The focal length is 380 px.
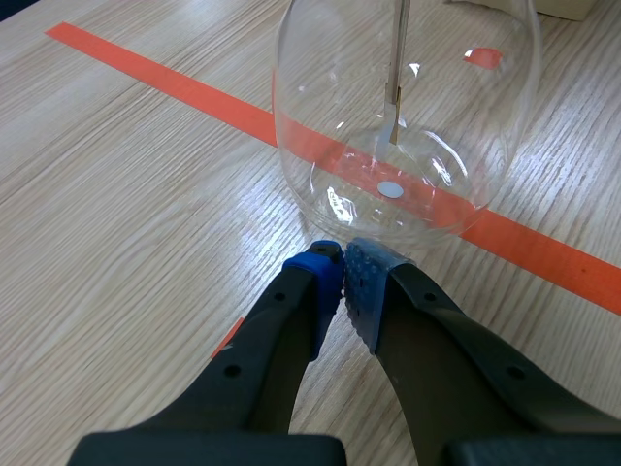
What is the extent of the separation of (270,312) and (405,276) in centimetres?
3.6

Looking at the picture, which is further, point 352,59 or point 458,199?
point 352,59

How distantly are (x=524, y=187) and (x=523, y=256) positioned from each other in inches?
1.46

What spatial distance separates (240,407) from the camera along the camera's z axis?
60 millimetres

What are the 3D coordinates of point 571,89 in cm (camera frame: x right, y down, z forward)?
(13.8, -8.1, 20.3)

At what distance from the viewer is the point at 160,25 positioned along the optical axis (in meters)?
0.294

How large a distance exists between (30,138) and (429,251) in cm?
25.1

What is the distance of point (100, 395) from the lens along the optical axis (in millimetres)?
146

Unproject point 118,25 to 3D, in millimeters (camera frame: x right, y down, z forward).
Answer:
(-156, -173, 303)

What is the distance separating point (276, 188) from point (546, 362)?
0.135m

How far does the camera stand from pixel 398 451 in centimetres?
12.4

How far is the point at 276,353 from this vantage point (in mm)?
73

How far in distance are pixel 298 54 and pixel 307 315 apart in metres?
0.204

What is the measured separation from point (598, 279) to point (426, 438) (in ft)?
0.347

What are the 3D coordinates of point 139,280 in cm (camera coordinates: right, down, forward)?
(-7.9, 1.8, 17.2)

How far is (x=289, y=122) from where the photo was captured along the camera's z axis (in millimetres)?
216

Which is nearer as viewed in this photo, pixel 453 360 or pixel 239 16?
pixel 453 360

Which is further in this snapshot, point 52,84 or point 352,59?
point 52,84

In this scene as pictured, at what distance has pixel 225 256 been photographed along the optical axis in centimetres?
17.3

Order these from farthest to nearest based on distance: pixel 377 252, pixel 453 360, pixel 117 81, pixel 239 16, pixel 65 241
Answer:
1. pixel 239 16
2. pixel 117 81
3. pixel 65 241
4. pixel 377 252
5. pixel 453 360

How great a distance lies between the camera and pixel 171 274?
0.563ft

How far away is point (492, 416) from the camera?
0.065 metres

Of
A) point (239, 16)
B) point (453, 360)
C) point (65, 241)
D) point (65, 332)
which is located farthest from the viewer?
point (239, 16)
